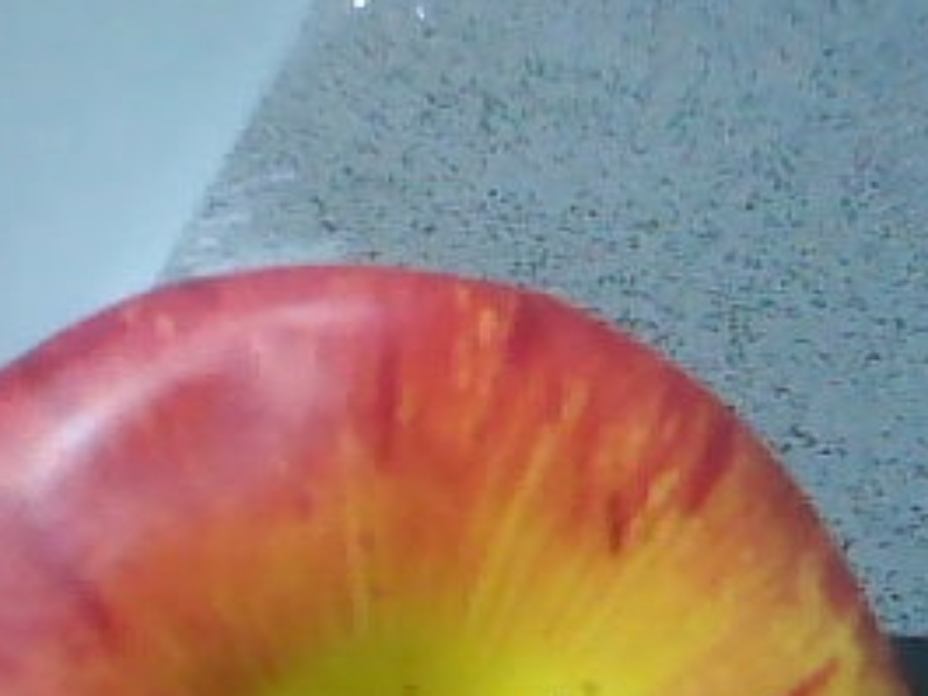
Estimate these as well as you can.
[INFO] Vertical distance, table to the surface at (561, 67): 0.0cm
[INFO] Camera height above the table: 44.4cm
